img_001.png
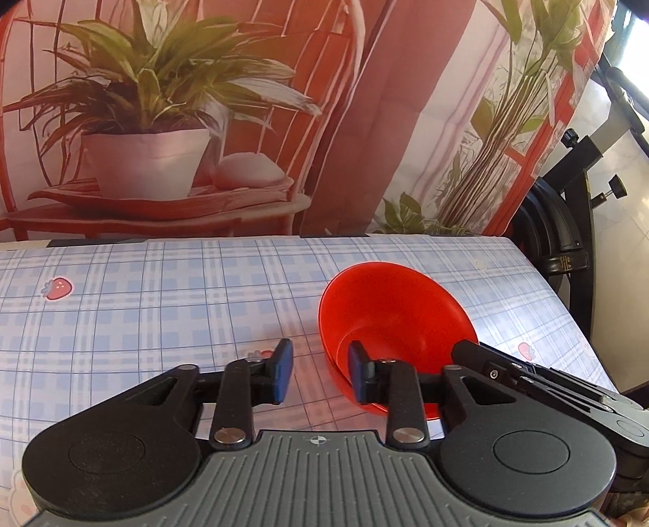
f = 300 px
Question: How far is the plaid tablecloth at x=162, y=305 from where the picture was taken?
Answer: Its depth is about 199 millimeters.

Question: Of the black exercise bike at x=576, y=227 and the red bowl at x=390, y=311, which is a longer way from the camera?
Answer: The black exercise bike, it's more distant.

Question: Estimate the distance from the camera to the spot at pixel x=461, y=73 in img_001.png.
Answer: Estimated at 296 millimeters.

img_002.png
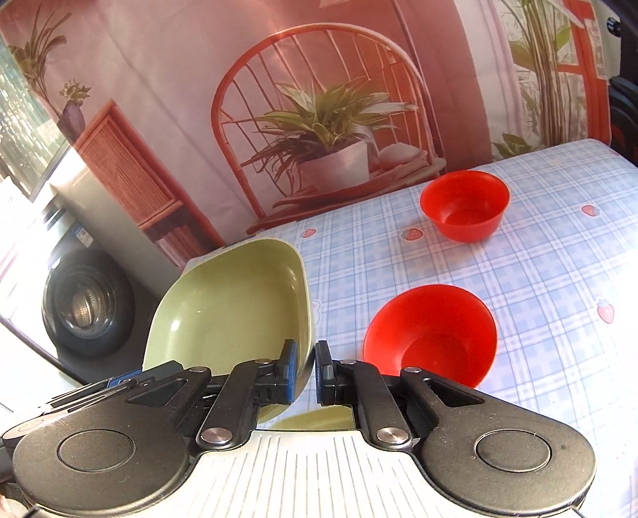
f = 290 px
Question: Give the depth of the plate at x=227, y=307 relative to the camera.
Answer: 217 millimeters or so.

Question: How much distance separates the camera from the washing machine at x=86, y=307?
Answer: Looks like 1057 millimeters.

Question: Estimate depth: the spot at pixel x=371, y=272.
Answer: Approximately 374 millimeters.

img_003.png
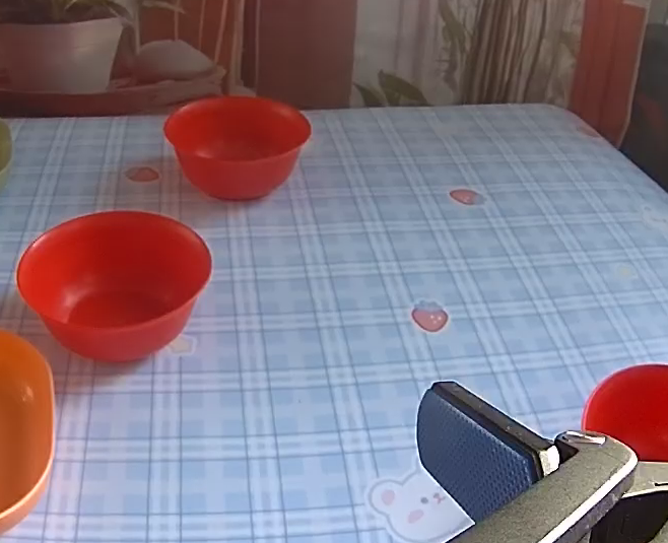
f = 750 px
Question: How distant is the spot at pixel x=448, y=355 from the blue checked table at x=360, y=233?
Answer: 136 millimeters or so.

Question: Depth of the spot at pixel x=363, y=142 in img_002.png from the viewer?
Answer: The depth is 512 millimeters.

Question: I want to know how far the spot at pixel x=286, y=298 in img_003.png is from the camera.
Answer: It's roughly 502 millimeters from the lens.

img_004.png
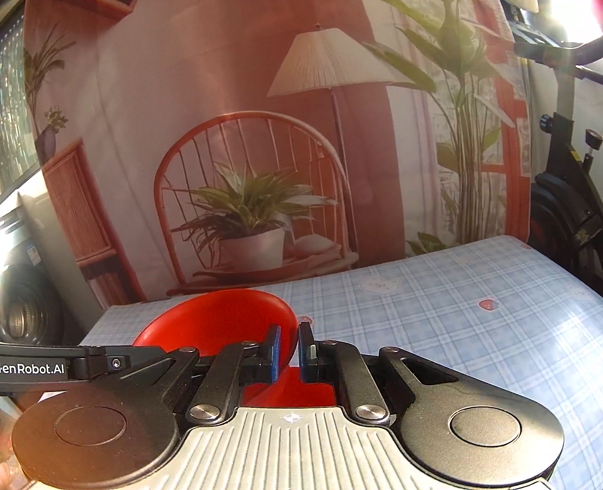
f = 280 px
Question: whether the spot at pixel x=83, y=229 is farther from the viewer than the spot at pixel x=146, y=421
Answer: Yes

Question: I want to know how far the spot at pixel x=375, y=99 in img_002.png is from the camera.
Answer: About 448 millimeters.

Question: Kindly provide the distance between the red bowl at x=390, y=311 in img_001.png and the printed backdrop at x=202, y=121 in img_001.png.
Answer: I get 250 millimeters.

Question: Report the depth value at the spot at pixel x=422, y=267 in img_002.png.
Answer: 339 millimeters.

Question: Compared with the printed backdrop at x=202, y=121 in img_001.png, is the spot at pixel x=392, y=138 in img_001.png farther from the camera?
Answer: Yes

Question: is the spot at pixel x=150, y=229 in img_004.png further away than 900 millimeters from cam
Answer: No

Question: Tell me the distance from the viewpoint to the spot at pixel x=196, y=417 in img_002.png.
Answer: 72 millimeters from the camera.

